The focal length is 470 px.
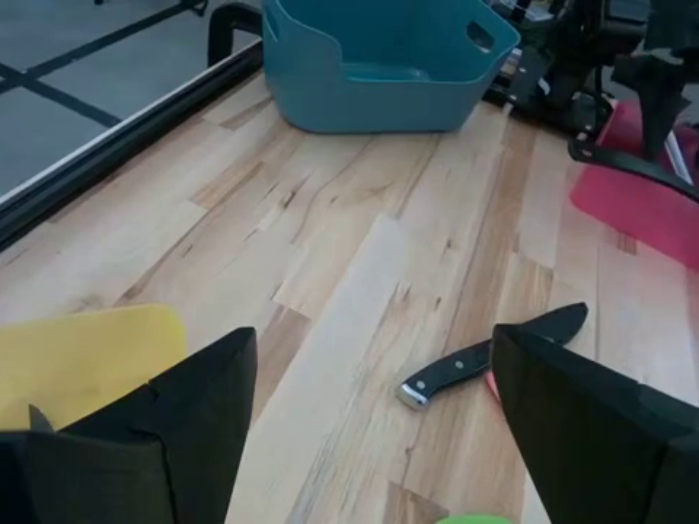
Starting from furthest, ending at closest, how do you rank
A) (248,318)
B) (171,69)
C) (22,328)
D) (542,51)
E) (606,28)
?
1. (171,69)
2. (542,51)
3. (606,28)
4. (248,318)
5. (22,328)

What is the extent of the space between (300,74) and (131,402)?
449 mm

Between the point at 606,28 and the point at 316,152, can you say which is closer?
the point at 316,152

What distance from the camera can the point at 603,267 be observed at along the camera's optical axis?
0.48m

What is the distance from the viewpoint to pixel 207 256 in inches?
14.86

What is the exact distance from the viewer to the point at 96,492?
1.78 inches

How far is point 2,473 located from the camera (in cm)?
3.4

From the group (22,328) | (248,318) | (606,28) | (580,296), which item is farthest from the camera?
(606,28)

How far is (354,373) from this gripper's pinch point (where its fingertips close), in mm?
236

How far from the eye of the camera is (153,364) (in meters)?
0.29

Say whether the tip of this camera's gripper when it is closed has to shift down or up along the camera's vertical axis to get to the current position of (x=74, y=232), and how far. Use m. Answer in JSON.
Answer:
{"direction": "up", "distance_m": 0.044}

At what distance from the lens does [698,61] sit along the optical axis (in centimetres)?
43.3

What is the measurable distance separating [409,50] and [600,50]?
240 mm

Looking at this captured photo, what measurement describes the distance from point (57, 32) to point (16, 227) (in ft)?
7.66

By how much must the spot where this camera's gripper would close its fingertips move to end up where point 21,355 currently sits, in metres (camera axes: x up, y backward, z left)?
(-0.030, -0.137, 0.184)

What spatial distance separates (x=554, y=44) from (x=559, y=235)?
0.29m

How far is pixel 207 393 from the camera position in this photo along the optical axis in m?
0.07

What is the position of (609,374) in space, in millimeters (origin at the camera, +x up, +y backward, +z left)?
(-19, -80, -44)

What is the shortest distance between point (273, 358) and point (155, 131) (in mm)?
270

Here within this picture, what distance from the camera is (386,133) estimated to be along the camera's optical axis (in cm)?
55.7

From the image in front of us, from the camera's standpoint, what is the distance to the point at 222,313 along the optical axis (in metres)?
0.35

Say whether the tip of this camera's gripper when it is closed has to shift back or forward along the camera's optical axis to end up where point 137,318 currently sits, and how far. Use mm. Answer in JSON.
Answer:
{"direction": "forward", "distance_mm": 150}

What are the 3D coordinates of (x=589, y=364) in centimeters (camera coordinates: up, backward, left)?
(-1.8, -8.5, -4.3)

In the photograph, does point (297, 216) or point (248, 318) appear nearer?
point (248, 318)

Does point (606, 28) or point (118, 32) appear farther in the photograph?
point (118, 32)

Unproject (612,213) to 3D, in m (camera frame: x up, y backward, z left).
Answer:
(0.053, -0.521, -0.288)

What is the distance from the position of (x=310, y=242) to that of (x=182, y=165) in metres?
0.15
